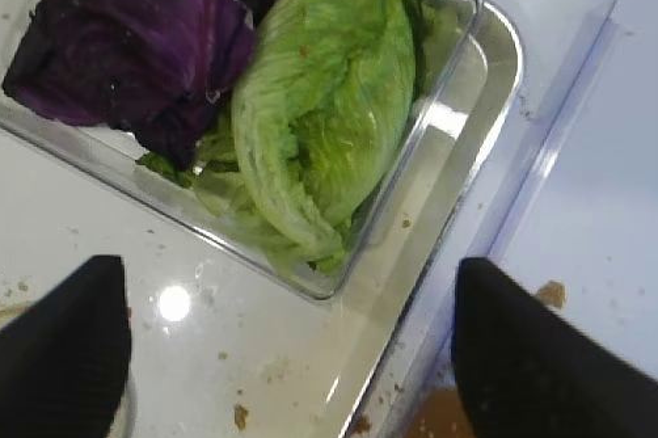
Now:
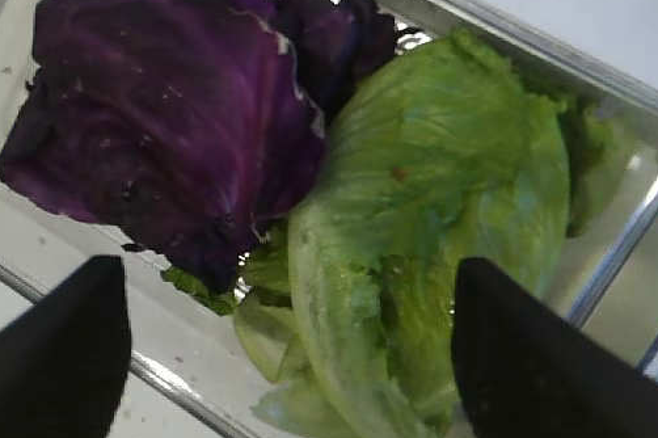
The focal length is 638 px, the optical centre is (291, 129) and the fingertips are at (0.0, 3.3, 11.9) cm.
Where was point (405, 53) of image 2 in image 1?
out of view
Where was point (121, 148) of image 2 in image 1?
[107, 50]
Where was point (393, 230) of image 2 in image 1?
[303, 93]
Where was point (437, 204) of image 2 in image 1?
[330, 68]
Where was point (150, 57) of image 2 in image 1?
out of view
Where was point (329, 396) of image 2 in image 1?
[266, 215]
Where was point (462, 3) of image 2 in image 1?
out of view
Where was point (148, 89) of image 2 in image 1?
out of view
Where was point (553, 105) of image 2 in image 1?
out of view
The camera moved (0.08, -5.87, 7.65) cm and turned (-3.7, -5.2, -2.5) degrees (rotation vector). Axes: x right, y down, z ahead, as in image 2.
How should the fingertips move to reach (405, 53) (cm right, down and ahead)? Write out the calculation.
In image 1: out of view, so can't triangulate
Depth by eye ≈ 18.4 cm
Right of the camera = (x − centre x) × depth ÷ focal length = (405 − 291) × 18.4 ÷ 638 = 3.3 cm
Down from the camera = (y − centre y) × depth ÷ focal length = (53 − 129) × 18.4 ÷ 638 = -2.2 cm
From the fingertips = (right, down, depth) − fingertips = (3.3, -2.2, 18.4) − (0.0, 3.3, 11.9) = (3.3, -5.5, 6.5) cm
Between the fingers? no
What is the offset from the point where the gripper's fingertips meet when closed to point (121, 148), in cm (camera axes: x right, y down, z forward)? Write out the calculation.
In image 1: (107, 50)
Lens distortion: small
Corrected for the turn = (107, 50) rotated by (3.7, 5.2, 2.5) degrees = (171, 3)
Shift in y = 3 − 148 = -145 px
Pixels from centre = 3 − 129 = -126 px
Depth = (focal length × move down − pixels from centre × move ahead) ÷ shift = (638 × (-5.87) − (-126) × 7.65) ÷ (-145) = (-3745.06 − (-963.9)) ÷ (-145) = -2781.16 ÷ (-145) = 19.2 cm
Right of the camera = (x − centre x) × depth ÷ focal length = (121 − 291) × 19.2 ÷ 638 = -5.1 cm
Down from the camera = (y − centre y) × depth ÷ focal length = (148 − 129) × 19.2 ÷ 638 = 0.6 cm
From the fingertips = (right, down, depth) − fingertips = (-5.1, 0.6, 19.2) − (0.0, 3.3, 11.9) = (-5.1, -2.7, 7.3) cm
Between the fingers? no
